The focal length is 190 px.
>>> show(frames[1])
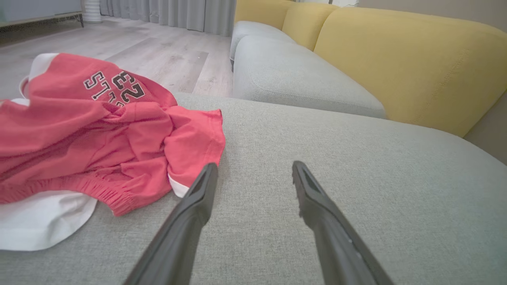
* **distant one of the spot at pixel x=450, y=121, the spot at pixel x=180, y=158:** the spot at pixel x=450, y=121
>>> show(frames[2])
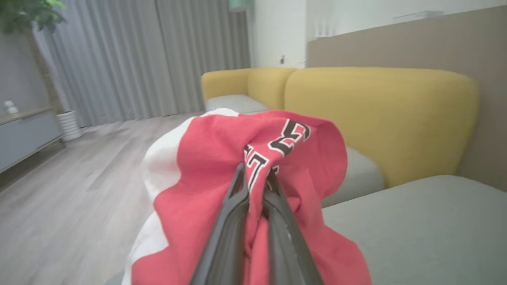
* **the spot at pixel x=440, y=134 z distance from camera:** 656 mm
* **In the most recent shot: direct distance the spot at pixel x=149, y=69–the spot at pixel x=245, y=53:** 1686 mm
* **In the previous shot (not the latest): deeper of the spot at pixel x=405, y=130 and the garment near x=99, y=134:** the spot at pixel x=405, y=130
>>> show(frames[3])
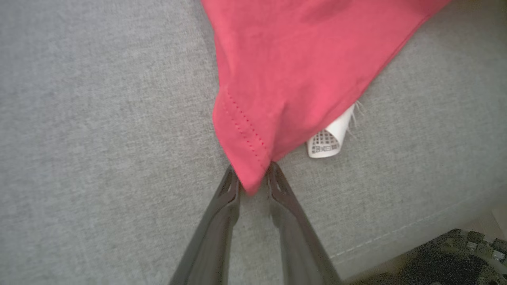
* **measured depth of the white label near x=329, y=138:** 106 mm
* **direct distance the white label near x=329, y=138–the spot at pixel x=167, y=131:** 86 mm
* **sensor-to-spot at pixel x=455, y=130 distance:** 122 mm
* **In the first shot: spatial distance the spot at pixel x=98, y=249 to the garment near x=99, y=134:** 108 mm
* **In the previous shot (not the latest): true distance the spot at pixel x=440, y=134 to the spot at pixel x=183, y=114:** 3468 mm
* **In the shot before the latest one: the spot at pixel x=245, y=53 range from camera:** 3545 mm
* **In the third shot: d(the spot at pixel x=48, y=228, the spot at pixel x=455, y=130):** 240 mm
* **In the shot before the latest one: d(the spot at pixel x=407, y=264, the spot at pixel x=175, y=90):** 3760 mm
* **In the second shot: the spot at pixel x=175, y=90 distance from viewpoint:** 3446 mm
